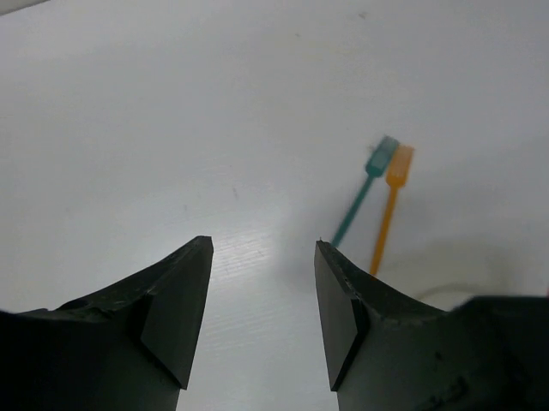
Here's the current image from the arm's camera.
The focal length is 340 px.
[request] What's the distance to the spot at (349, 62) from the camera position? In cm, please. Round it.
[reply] About 40 cm.
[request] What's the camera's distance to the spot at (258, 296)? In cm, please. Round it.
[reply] It's roughly 39 cm from the lens.
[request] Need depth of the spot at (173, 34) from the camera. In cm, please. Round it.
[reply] About 42 cm.
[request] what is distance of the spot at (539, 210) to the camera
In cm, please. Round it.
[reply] Roughly 37 cm from the viewpoint.
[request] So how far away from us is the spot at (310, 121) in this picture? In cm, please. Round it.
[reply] It's roughly 40 cm from the lens.
